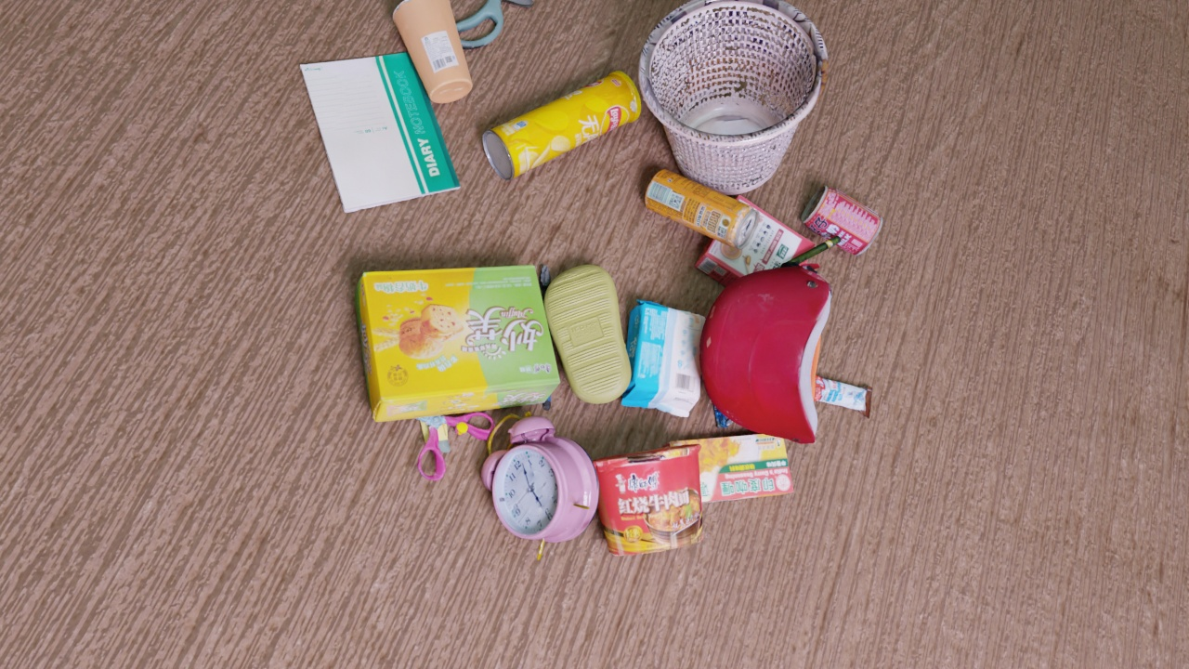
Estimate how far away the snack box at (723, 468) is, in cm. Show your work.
Edges: (670, 443), (792, 491)
Real size across the view: about 16.4 cm
Apparent size = sqrt((792 - 670)^2 + (491 - 443)^2) = 131 px
Focal length: about 850 px
Distance = focal length * real size / apparent size = 850 * 16.4 / 131 = 106.4 cm
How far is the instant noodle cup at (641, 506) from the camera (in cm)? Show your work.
Edges: (648, 451), (648, 553)
Real size across the view: about 11.6 cm
Apparent size = 553 - 451 = 102 px
Distance = focal length * real size / apparent size = 850 * 11.6 / 102 = 96.7 cm
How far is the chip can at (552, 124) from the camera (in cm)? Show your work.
Edges: (488, 160), (638, 90)
Real size across the view: about 21.9 cm
Apparent size = sqrt((638 - 488)^2 + (160 - 90)^2) = 166 px
Distance = focal length * real size / apparent size = 850 * 21.9 / 166 = 112.1 cm
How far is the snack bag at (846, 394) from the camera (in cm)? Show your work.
Edges: (814, 390), (871, 403)
Real size across the view: about 7.7 cm
Apparent size = sqrt((871 - 814)^2 + (403 - 390)^2) = 58 px
Distance = focal length * real size / apparent size = 850 * 7.7 / 58 = 112.8 cm
